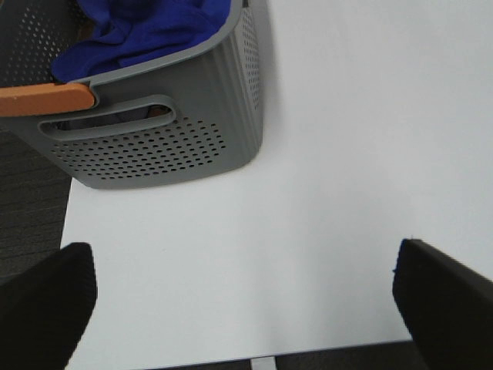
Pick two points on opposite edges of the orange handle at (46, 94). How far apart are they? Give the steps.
True size ≈ 2.5 cm
Opposite edges: (46, 83), (48, 114)
Size in the image = √((48 - 46)² + (114 - 83)²) = 31 px
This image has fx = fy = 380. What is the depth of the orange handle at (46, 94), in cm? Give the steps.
Depth = focal length × true size / size in the image = 380 × 2.5 / 31 = 30.6 cm
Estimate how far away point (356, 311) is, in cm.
34.6
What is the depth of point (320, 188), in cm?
41.2
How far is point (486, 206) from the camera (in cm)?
37.1
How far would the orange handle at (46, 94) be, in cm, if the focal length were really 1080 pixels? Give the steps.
Depth = focal length × true size / size in the image = 1080 × 2.5 / 31 = 87.1 cm
